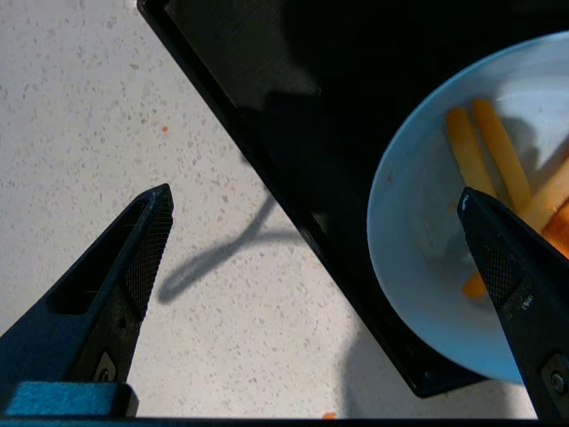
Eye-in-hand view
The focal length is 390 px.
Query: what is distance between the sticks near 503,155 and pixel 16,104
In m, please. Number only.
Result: 0.297
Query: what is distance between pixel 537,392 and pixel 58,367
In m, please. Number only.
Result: 0.096
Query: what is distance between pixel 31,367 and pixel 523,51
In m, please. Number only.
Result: 0.148
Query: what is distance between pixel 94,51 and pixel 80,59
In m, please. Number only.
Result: 0.012
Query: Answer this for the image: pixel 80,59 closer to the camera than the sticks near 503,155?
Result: no
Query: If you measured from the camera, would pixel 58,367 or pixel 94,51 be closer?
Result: pixel 58,367
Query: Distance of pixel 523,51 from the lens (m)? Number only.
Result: 0.118
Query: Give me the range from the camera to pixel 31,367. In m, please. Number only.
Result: 0.063
